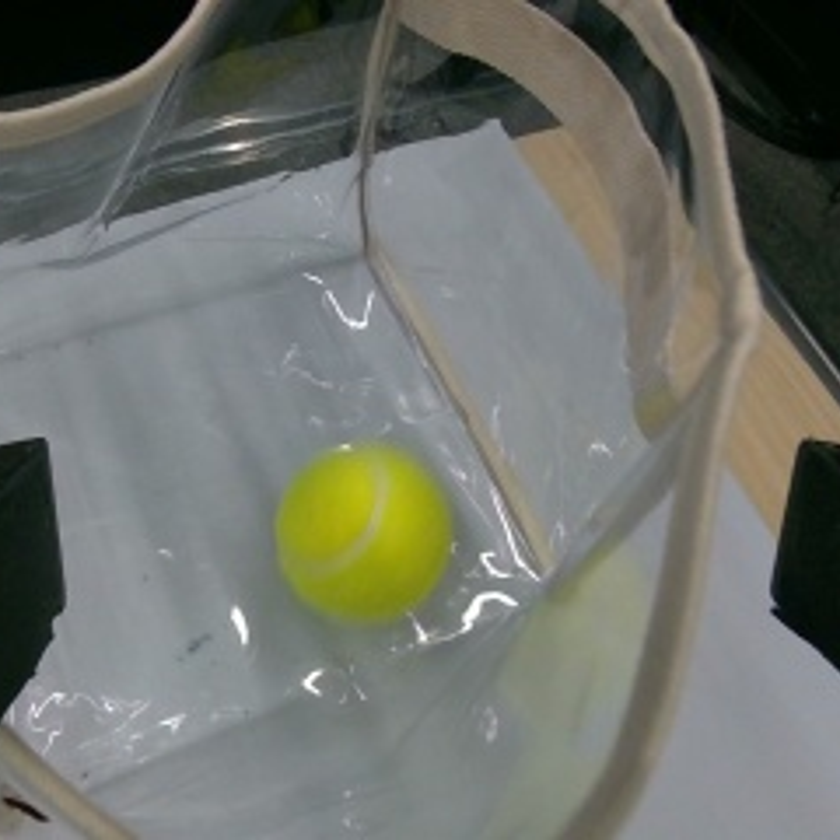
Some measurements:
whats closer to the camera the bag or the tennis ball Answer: The tennis ball
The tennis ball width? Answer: 7.3 cm
